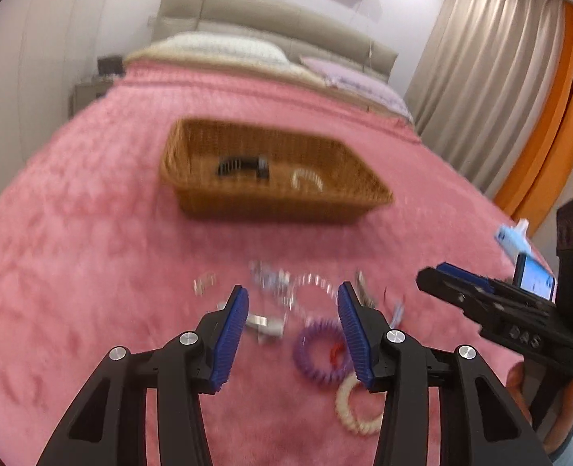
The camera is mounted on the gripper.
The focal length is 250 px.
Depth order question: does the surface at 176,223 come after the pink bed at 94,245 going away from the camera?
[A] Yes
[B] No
A
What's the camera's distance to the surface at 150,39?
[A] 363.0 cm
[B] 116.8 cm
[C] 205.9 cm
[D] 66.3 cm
B
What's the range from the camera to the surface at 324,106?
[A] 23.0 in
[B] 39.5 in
B
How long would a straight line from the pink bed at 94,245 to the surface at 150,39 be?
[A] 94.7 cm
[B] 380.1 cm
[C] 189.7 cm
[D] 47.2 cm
C
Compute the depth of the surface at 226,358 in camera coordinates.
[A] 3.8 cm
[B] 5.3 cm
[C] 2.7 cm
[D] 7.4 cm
D
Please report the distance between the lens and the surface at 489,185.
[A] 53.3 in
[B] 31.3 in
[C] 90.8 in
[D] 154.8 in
A
